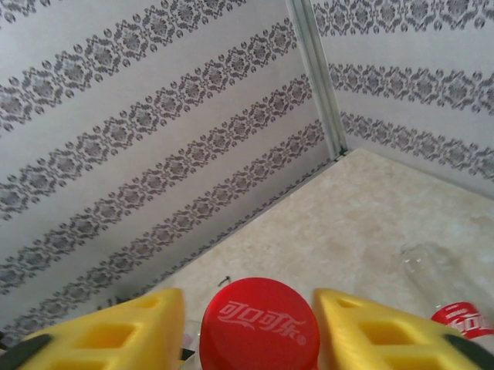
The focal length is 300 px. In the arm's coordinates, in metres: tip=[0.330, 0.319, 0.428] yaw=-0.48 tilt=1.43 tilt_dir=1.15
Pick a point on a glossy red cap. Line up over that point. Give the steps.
Glossy red cap: at (258, 322)
Where the gripper would land: (249, 302)
Gap right in the image: about 0.006 m
Gap up in the image: about -0.012 m
Image right, in the arm's axes = (cos(yaw), sin(yaw)) = (cos(-0.48), sin(-0.48)) = (0.887, -0.462)
Image up, in the arm's axes = (-sin(yaw), cos(yaw)) = (0.462, 0.887)
Move = gap right * image right + gap up * image up = 0.006 * (0.887, -0.462) + (-0.012) * (0.462, 0.887) = (0.000, -0.013) m
Goal = tip + move = (0.330, 0.319) + (0.000, -0.013) = (0.330, 0.306) m
Distance to move = sqrt(0.000^2 + (-0.013)^2) = 0.013 m
Lined up to begin with (within 0.02 m)? 0.013 < 0.02, so yes
